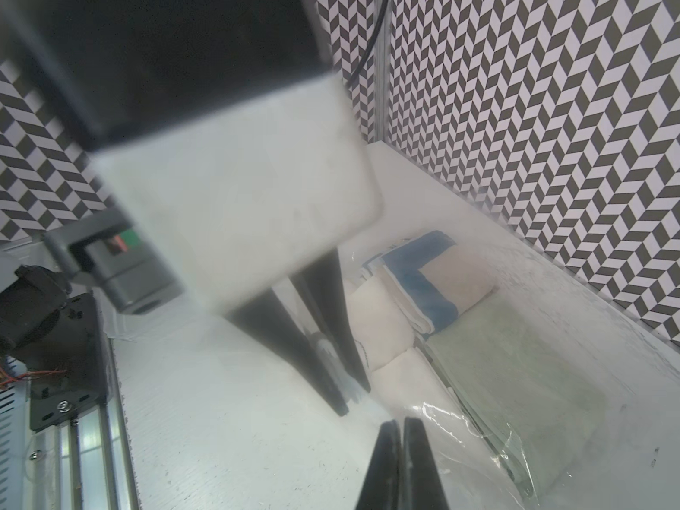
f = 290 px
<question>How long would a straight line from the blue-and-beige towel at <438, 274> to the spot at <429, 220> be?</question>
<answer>Roughly 158 millimeters in a straight line.</answer>
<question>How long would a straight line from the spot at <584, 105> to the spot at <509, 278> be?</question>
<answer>Roughly 279 millimeters in a straight line.</answer>
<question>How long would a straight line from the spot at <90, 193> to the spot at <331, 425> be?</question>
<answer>Roughly 606 millimeters in a straight line.</answer>
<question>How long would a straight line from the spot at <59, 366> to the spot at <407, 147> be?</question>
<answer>Roughly 772 millimeters in a straight line.</answer>
